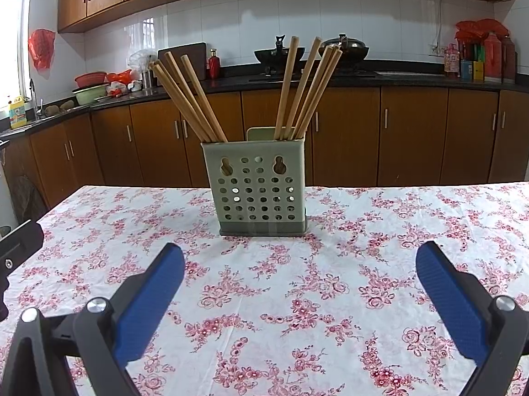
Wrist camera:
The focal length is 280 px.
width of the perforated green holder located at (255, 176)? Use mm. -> 125 mm
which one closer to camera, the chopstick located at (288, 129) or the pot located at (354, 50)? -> the chopstick
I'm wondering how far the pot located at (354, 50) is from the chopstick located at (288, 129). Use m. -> 1.39 m
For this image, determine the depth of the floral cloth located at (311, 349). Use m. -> 0.21 m
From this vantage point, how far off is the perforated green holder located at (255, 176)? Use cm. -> 35 cm
